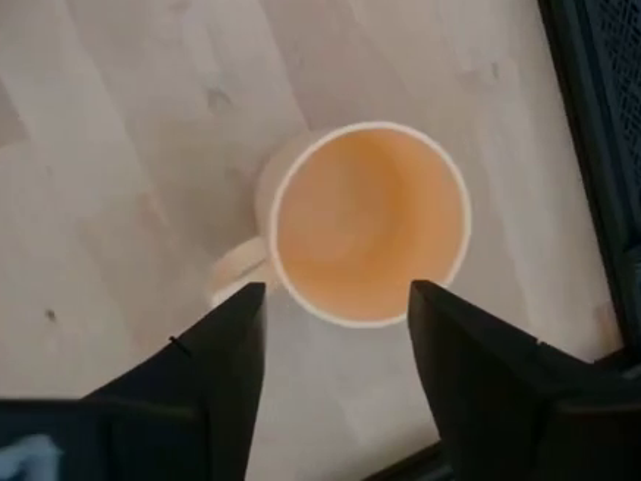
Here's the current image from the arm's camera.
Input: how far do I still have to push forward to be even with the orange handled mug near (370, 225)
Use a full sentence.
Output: The approach depth from the fingertips to the orange handled mug near (370, 225) is about 16.5 cm.
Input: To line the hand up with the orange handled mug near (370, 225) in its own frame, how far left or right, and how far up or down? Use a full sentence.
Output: Aligning the claw with the orange handled mug near (370, 225) in the tool frame takes 3.6 cm right and 4.6 cm down.
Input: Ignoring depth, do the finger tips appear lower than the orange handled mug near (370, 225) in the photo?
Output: Yes.
